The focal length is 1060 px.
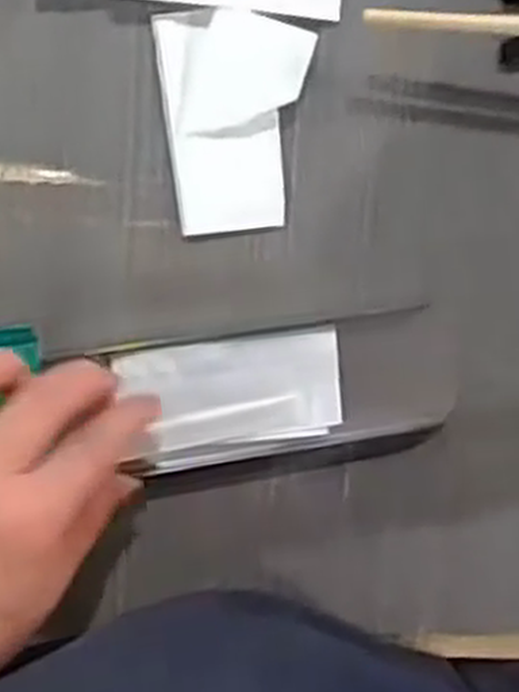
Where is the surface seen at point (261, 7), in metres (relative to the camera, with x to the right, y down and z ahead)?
(0.001, -0.139, 0.437)

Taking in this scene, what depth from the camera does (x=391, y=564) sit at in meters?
0.472

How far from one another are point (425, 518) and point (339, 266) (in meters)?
0.118

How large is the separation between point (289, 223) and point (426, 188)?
6.2 cm

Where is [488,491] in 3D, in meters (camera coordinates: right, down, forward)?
(0.102, 0.065, 0.480)

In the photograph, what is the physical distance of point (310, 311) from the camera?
462 millimetres

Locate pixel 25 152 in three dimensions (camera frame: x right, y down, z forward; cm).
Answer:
(-9.7, -8.0, 43.7)

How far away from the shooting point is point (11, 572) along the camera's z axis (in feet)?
1.205

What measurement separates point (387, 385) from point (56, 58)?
19.7cm

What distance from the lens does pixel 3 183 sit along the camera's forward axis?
43.6 cm

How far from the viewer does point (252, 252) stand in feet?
1.490

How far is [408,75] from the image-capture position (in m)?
0.455

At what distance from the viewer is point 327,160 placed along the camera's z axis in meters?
0.455

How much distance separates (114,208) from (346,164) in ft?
0.332

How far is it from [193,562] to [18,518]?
0.379ft

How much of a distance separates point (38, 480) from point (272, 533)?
13.0 cm

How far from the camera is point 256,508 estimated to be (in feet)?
1.527

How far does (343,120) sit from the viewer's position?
0.454m
